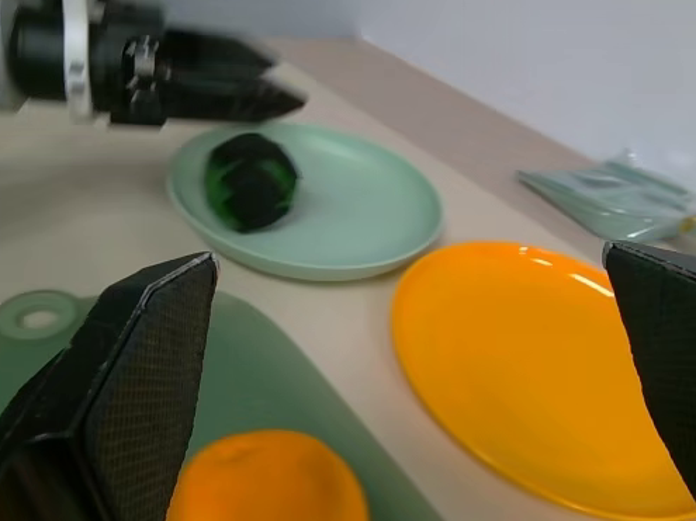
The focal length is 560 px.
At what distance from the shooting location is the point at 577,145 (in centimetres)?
67.1

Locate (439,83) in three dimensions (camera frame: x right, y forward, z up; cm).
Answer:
(13.0, 78.0, 25.3)

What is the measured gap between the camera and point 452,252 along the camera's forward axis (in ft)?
1.30

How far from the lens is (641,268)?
3.53 inches

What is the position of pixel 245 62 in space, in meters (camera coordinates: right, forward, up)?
(-0.062, 0.333, 0.121)

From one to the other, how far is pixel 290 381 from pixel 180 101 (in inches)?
6.50

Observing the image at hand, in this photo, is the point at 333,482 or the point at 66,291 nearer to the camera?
the point at 333,482

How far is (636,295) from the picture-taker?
9.1 cm

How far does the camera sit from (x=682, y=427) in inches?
3.10

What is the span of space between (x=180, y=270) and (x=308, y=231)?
31.8cm

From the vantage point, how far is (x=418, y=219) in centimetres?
44.1

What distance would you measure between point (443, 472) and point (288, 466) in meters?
0.10

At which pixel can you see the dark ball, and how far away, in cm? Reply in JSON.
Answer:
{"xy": [250, 180], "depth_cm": 37.5}

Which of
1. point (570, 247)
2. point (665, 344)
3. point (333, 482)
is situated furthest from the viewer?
point (570, 247)

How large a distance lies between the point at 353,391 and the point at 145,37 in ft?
0.71

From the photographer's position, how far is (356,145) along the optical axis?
0.51m

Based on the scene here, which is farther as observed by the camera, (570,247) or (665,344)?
(570,247)

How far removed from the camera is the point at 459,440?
0.27 m
